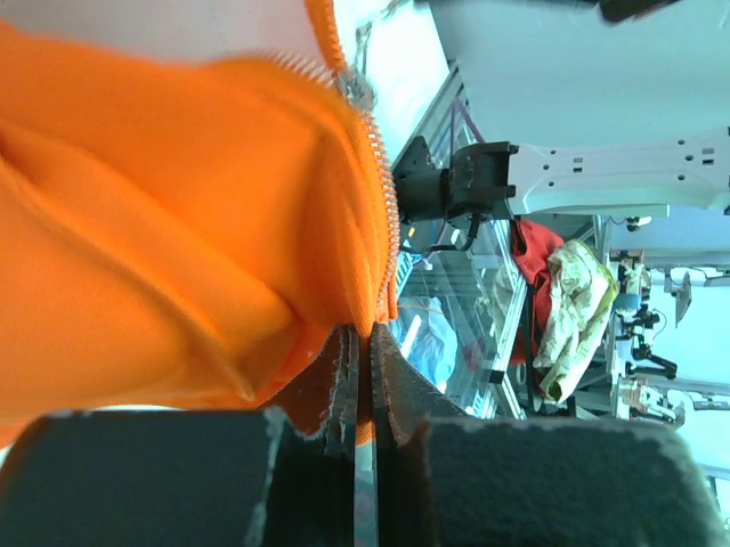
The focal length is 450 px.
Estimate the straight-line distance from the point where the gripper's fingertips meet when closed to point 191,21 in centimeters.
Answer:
29.5

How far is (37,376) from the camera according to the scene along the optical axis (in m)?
0.120

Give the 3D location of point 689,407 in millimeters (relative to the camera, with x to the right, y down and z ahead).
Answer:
(2205, 880, 3007)

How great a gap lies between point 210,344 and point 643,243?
9.389 feet

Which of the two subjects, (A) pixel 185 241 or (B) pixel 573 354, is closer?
(A) pixel 185 241

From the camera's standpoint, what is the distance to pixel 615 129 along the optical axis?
70.7cm

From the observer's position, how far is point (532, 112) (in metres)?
0.743

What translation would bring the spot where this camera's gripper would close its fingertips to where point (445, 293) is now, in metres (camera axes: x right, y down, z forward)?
(0.124, 0.006, 0.544)

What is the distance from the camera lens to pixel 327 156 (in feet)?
0.388

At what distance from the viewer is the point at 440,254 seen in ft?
2.236

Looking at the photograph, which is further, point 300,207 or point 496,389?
point 496,389

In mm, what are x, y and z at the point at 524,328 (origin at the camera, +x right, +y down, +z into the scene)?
(406, 130, 1143)

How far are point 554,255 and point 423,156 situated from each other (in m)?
0.714

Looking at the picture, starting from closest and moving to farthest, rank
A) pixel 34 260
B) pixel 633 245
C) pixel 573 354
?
1. pixel 34 260
2. pixel 573 354
3. pixel 633 245

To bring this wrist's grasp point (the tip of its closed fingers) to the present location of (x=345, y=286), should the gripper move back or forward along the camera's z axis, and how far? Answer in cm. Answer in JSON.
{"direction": "back", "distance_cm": 2.4}

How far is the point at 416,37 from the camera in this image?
0.608m

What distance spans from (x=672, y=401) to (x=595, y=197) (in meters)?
3.363

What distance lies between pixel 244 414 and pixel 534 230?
117.2cm

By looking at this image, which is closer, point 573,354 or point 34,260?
point 34,260

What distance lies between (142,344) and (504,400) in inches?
34.55

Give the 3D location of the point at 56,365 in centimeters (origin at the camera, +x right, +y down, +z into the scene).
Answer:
(-8.4, 2.4, 12.0)

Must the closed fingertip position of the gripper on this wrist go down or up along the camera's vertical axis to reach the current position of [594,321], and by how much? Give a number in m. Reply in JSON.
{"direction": "down", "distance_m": 0.099}

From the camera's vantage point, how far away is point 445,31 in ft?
2.296

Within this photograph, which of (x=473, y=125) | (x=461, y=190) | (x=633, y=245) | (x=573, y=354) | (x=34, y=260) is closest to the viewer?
(x=34, y=260)

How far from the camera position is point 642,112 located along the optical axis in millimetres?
672

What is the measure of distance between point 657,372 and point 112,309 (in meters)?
3.444

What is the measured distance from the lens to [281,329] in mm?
137
